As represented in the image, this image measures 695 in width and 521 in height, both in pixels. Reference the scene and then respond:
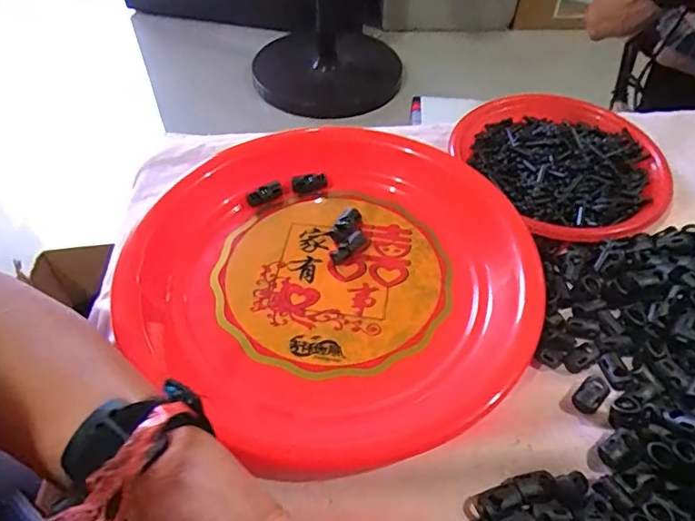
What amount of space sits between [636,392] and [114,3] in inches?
73.78

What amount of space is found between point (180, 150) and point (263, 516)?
31.8cm

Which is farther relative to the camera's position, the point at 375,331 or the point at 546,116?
the point at 546,116

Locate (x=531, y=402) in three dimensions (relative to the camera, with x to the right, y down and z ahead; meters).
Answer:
(0.105, 0.081, 0.292)

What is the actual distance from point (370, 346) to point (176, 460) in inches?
5.53

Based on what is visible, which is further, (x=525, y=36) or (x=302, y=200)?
(x=525, y=36)

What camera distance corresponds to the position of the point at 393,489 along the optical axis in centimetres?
26.3

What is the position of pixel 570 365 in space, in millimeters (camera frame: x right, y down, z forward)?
(132, 62, 305)

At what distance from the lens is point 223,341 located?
320mm

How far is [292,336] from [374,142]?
170 mm

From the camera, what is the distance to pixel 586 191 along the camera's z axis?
1.234ft

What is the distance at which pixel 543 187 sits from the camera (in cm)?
38.3

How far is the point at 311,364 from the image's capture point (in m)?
0.309

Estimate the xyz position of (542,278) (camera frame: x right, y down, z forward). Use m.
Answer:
(0.122, 0.011, 0.321)

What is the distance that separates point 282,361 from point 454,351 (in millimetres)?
104

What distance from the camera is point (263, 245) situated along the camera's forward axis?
0.364 meters

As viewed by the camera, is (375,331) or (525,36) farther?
(525,36)

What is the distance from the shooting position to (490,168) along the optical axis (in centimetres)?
40.4

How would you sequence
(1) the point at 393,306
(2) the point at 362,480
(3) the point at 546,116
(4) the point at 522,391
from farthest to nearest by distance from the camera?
(3) the point at 546,116 > (1) the point at 393,306 > (4) the point at 522,391 > (2) the point at 362,480

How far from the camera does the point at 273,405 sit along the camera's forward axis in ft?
0.964

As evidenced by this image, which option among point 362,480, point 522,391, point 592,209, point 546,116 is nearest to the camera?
point 362,480

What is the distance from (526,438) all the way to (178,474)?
17.7 centimetres

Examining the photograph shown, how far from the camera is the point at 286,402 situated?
0.294 meters
